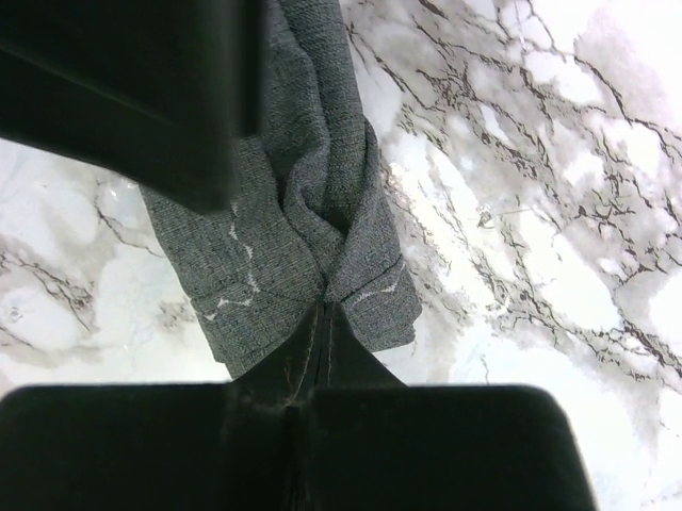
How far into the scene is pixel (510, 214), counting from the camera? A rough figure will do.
180mm
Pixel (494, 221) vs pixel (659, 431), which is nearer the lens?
pixel (494, 221)
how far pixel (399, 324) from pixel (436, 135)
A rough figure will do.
78mm
